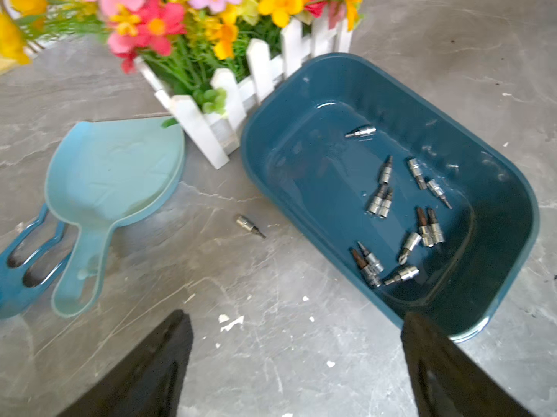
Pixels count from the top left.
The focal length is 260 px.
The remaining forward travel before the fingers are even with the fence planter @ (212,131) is 17.9 cm.
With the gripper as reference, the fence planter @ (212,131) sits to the left.
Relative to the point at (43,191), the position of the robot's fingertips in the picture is lower.
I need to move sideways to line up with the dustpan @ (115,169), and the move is 20.7 cm to the left.
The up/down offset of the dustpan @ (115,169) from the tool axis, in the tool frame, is 3.6 cm down.
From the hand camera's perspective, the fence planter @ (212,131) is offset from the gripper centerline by 1.7 cm up.
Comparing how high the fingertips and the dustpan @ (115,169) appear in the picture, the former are lower.
